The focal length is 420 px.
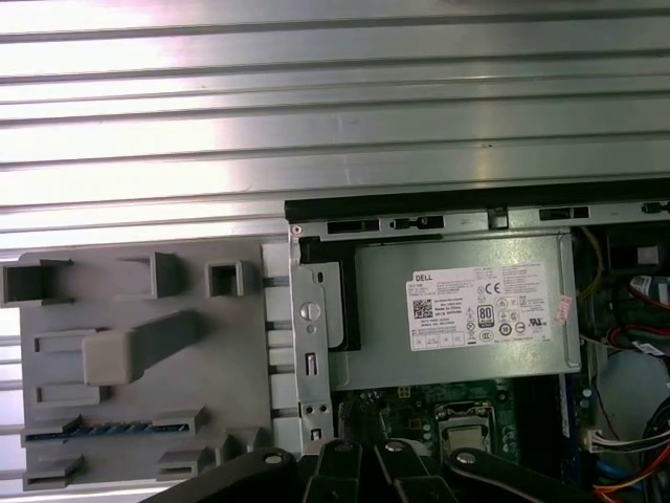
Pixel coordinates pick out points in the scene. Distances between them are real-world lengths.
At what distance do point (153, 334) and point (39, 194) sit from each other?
0.699 feet

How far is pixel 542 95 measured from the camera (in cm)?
39.0

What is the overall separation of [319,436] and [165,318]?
0.17 metres

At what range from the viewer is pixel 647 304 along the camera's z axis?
1.048ft

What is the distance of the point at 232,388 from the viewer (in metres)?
0.37

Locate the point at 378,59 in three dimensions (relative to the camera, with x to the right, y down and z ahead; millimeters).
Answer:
(42, -186, 388)

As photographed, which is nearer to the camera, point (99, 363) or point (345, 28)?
point (99, 363)

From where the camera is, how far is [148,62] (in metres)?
0.38

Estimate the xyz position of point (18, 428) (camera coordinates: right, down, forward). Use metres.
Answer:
(-0.285, 0.154, 0.371)

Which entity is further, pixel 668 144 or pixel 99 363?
pixel 668 144

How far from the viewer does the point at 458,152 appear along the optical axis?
0.39 meters

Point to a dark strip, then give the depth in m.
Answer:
(105, 430), 0.355 m

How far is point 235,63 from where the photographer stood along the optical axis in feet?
1.26

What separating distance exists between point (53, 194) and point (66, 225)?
32mm

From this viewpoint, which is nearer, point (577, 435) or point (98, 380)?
point (98, 380)

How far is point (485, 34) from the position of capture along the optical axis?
1.282 ft

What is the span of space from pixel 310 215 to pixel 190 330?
8.01 inches

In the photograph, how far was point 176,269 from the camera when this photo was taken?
372mm
